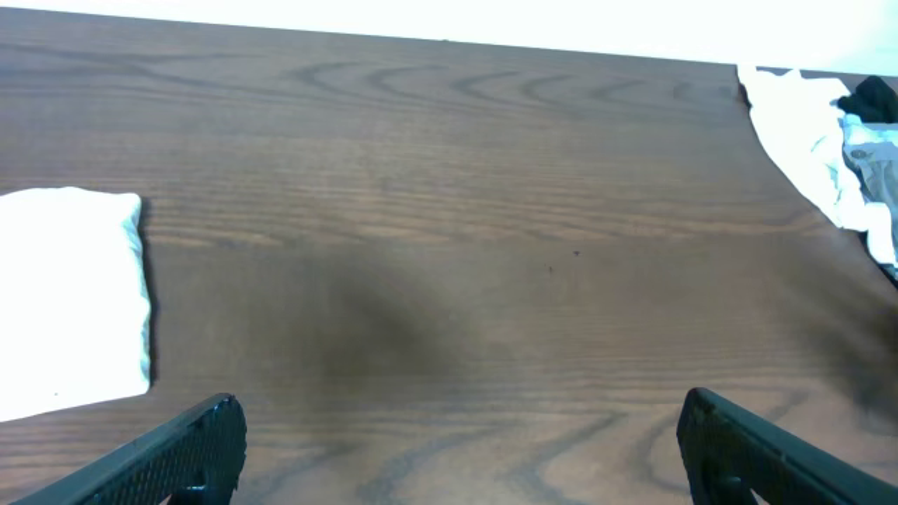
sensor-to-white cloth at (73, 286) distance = 13.2 inches
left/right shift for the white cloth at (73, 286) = Left: 11.1 inches
